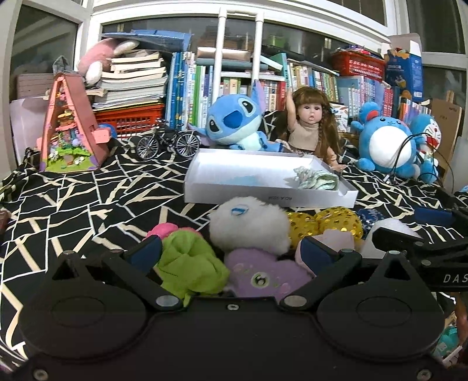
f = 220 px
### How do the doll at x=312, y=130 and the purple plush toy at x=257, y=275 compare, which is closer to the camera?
purple plush toy

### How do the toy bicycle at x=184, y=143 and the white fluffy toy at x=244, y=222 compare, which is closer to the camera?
white fluffy toy

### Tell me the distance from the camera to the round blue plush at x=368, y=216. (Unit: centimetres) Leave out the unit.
27.0

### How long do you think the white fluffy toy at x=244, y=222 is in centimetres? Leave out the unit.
7.6

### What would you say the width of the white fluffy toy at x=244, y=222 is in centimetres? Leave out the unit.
4.7

